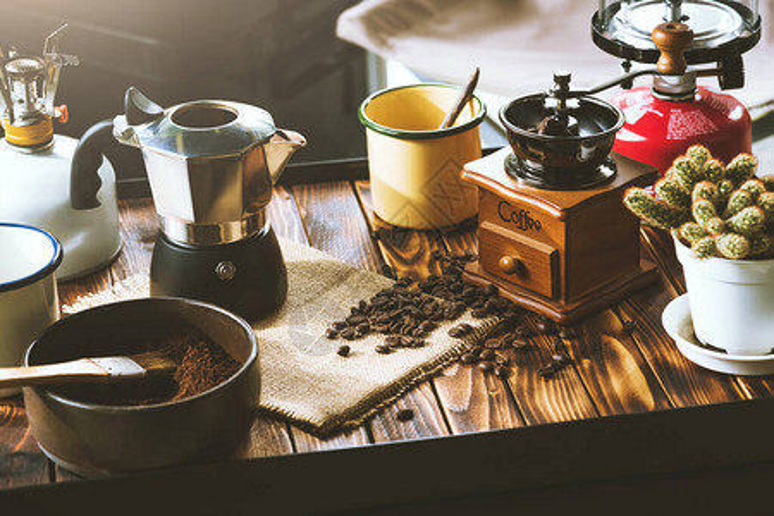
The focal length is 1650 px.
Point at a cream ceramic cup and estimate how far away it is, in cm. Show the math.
Location: (420, 155)
Edges: (413, 85), (430, 227)
Size in pixels = √((430 − 413)² + (227 − 85)²) = 143 px
Real size ≈ 11.0 cm
Distance from the camera = focal length × real size ÷ size in pixels = 1650 × 11.0 ÷ 143 = 126.9 cm
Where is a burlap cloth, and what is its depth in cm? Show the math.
Location: (315, 356)
Edges: (64, 308), (442, 367)
Size in pixels = √((442 − 64)² + (367 − 308)²) = 383 px
Real size ≈ 25.9 cm
Distance from the camera = focal length × real size ÷ size in pixels = 1650 × 25.9 ÷ 383 = 111.6 cm
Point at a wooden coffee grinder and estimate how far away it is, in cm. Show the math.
Location: (559, 207)
Edges: (554, 76), (563, 322)
Size in pixels = √((563 − 554)² + (322 − 76)²) = 246 px
Real size ≈ 17.2 cm
Distance from the camera = focal length × real size ÷ size in pixels = 1650 × 17.2 ÷ 246 = 115.4 cm
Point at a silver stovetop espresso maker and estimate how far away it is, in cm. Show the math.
Location: (212, 198)
Edges: (188, 102), (245, 317)
Size in pixels = √((245 − 188)² + (317 − 102)²) = 222 px
Real size ≈ 15.0 cm
Distance from the camera = focal length × real size ÷ size in pixels = 1650 × 15.0 ÷ 222 = 111.5 cm
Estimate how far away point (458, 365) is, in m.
1.12
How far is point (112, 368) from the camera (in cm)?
101.7
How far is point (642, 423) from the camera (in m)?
1.07
